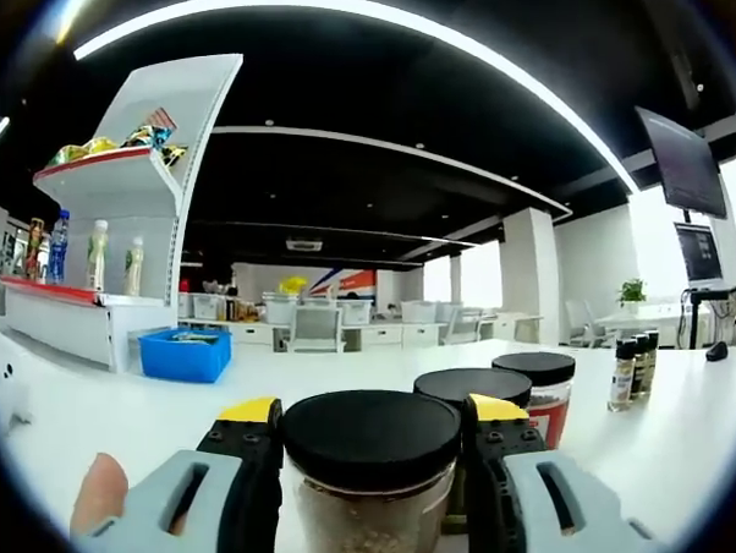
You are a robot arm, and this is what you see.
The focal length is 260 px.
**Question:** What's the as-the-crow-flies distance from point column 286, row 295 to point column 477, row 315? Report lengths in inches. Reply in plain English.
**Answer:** Straight-line distance, point column 286, row 295 to point column 477, row 315: 78.9 inches.

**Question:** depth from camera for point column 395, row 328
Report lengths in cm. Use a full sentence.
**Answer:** The estimated depth of point column 395, row 328 from the camera is 239.6 centimeters.

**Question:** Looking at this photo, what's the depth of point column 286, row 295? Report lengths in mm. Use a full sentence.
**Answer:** The distance from the camera to point column 286, row 295 is 2134 millimeters.

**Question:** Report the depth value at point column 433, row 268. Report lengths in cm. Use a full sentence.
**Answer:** The z-distance from the camera to point column 433, row 268 is 631.5 centimeters.

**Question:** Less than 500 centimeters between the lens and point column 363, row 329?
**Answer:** yes

